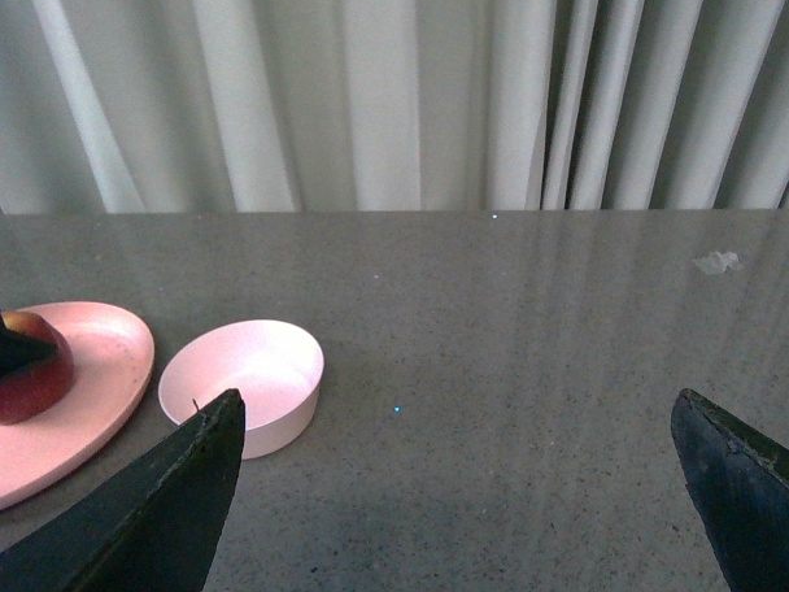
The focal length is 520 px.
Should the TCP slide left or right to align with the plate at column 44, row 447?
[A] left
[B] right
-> [A] left
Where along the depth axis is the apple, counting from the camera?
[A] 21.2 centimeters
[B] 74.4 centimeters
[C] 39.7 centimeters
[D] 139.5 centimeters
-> [C] 39.7 centimeters
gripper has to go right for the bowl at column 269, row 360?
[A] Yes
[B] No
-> [B] No
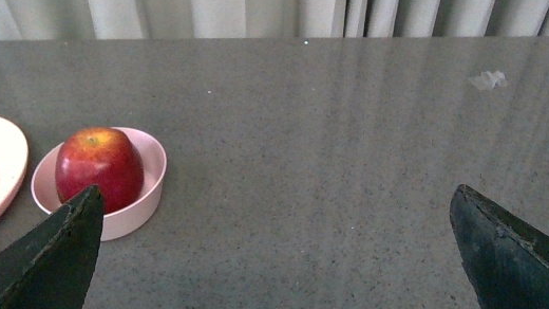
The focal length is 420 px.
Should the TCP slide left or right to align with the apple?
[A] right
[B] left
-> [B] left
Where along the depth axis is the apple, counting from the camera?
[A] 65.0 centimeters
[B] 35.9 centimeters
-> [B] 35.9 centimeters
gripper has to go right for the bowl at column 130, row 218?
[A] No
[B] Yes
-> [A] No
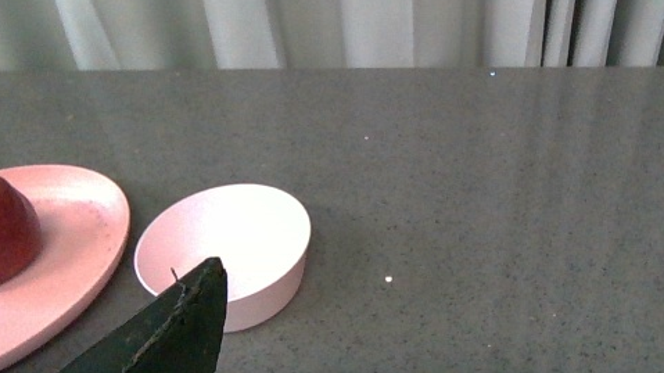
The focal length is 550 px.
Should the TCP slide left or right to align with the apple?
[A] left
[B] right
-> [A] left
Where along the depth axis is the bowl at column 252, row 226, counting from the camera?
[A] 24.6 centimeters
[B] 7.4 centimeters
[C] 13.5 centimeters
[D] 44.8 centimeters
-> [D] 44.8 centimeters
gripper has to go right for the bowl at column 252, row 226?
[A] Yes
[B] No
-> [B] No
